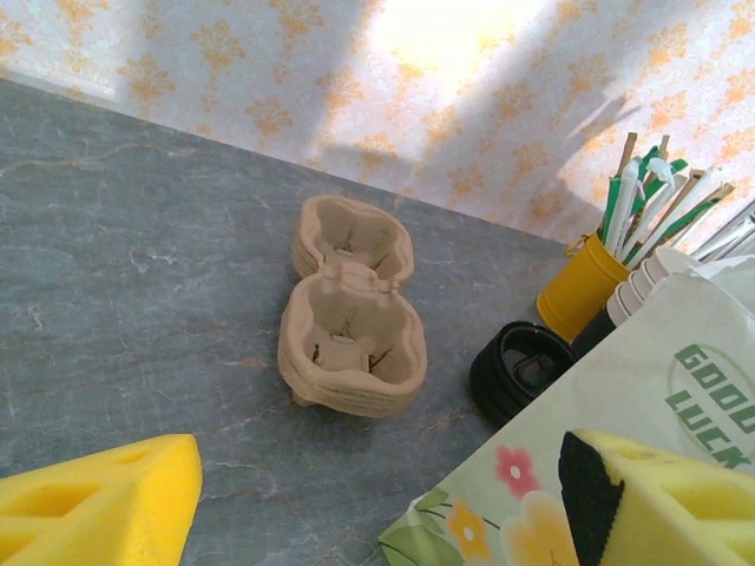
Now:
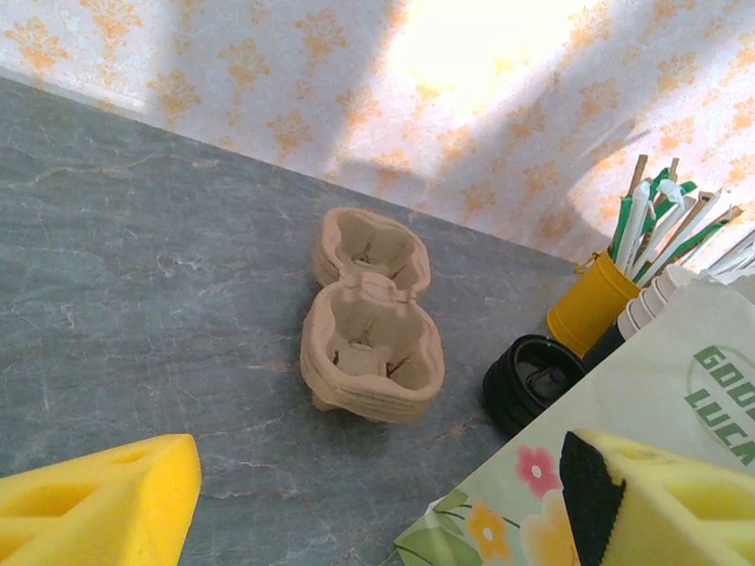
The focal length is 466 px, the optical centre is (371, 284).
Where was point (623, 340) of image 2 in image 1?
[613, 326]
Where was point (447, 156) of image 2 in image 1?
[433, 138]
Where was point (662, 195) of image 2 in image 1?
[652, 174]
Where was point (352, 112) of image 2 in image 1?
[332, 95]
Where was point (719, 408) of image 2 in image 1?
[700, 411]
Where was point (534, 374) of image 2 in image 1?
[522, 361]
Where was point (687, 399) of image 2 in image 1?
[667, 400]
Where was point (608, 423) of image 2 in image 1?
[586, 424]
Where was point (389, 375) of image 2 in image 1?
[371, 368]
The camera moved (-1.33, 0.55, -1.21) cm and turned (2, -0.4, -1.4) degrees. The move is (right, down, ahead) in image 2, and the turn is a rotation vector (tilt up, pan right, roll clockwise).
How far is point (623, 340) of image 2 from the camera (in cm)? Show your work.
Same point in image 1: (613, 326)
Lens distortion: small
Without the rotation = (613, 326) rotated by (-2, 0.4, 1.4) degrees = (617, 349)
Parallax in y = 349 − 340 = 9 px, too small to triangulate
Depth by eye ≈ 44.6 cm
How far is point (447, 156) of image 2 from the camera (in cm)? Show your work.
Same point in image 1: (433, 138)
Lens distortion: small
Without the rotation = (433, 138) rotated by (-2, 0.4, 1.4) degrees = (439, 157)
Parallax in x = 439 − 447 = -8 px, too small to triangulate
Depth by eye ≈ 63.8 cm
